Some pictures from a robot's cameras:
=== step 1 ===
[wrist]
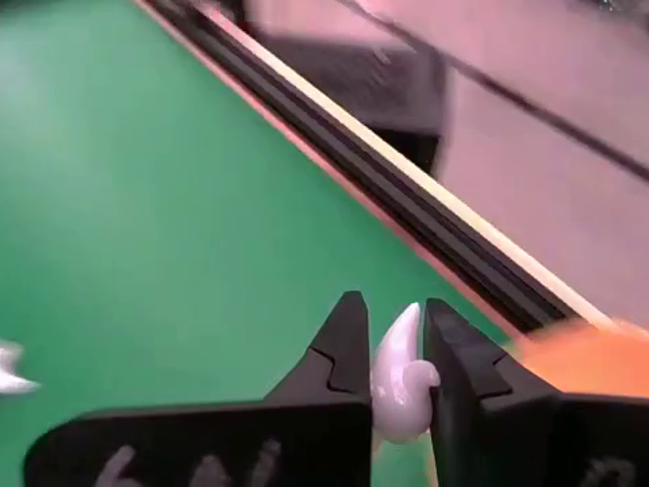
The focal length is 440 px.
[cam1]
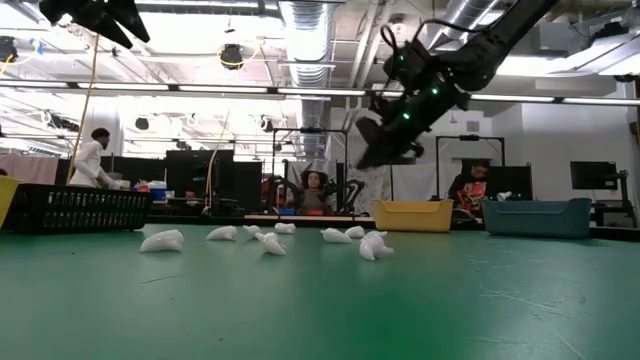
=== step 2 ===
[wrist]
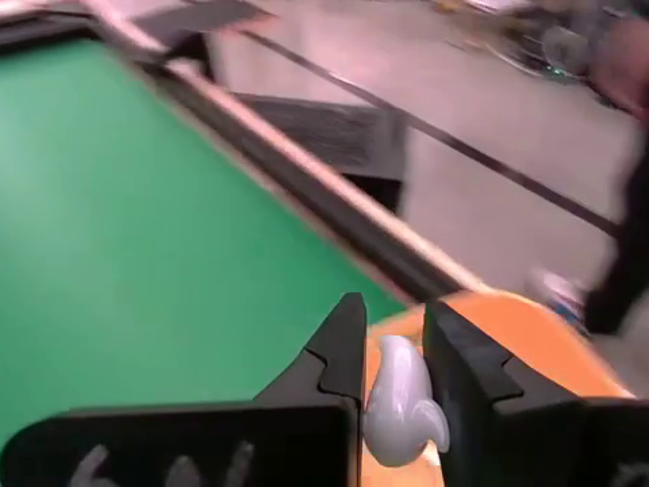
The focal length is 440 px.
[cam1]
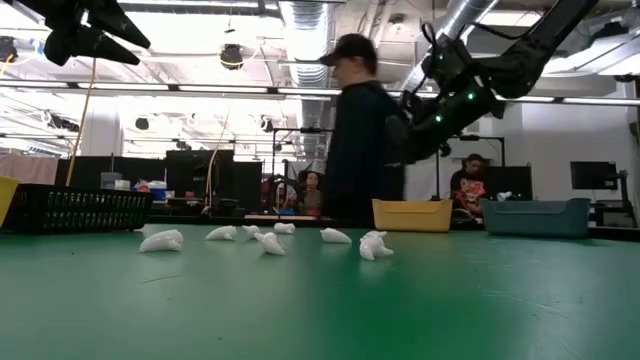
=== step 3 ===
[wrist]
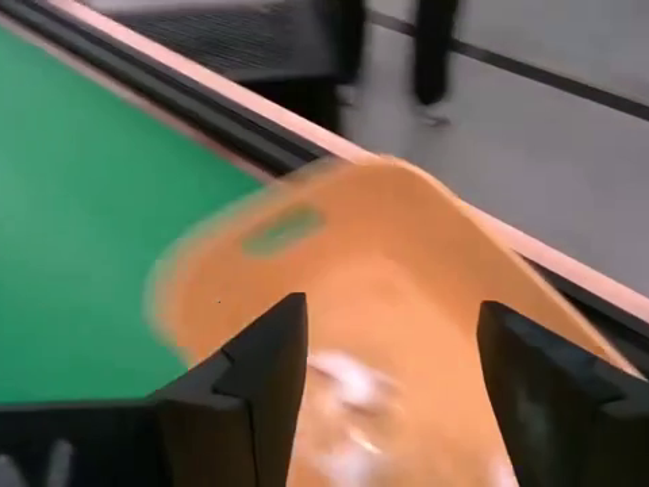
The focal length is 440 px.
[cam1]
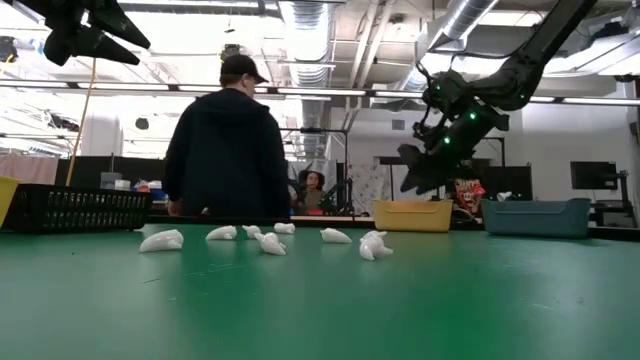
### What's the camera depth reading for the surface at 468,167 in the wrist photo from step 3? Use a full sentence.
In camera coordinates, the surface at 468,167 in the wrist photo from step 3 has a depth of 132 centimeters.

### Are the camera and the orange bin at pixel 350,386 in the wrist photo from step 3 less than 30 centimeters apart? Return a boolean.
true

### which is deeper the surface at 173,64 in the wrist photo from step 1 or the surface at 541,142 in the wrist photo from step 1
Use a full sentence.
Comparing the surface at 173,64 in the wrist photo from step 1 with the surface at 541,142 in the wrist photo from step 1, the object at greater depth is the surface at 541,142 in the wrist photo from step 1.

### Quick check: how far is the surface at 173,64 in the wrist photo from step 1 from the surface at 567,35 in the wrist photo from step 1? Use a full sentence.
Taking depth into account, the surface at 173,64 in the wrist photo from step 1 and the surface at 567,35 in the wrist photo from step 1 are 216 centimeters apart.

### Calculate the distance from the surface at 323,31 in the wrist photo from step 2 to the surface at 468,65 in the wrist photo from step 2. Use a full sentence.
The real-world distance between the surface at 323,31 in the wrist photo from step 2 and the surface at 468,65 in the wrist photo from step 2 is approximately 89 centimeters.

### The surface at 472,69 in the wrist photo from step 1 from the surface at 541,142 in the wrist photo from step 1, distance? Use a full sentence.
A straight line from the surface at 472,69 in the wrist photo from step 1 to the surface at 541,142 in the wrist photo from step 1 would be 48 centimeters long.

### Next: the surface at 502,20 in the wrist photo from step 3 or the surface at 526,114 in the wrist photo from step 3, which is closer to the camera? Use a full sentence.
Of the surface at 502,20 in the wrist photo from step 3 and the surface at 526,114 in the wrist photo from step 3, nearest the camera position is the surface at 526,114 in the wrist photo from step 3.

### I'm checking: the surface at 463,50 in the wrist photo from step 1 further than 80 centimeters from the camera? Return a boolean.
true

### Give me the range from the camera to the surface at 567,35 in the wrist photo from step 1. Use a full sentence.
Measured from the camera, the surface at 567,35 in the wrist photo from step 1 is 194 centimeters away.

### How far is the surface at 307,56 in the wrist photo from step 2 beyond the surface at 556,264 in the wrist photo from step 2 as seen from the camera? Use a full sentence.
Along the depth axis, the surface at 307,56 in the wrist photo from step 2 lies beyond the surface at 556,264 in the wrist photo from step 2 by 98 centimeters.

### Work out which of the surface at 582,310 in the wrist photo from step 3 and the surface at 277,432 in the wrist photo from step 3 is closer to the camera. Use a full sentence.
Looking at the surface at 582,310 in the wrist photo from step 3 and the surface at 277,432 in the wrist photo from step 3, the camera sits closer to the surface at 277,432 in the wrist photo from step 3.

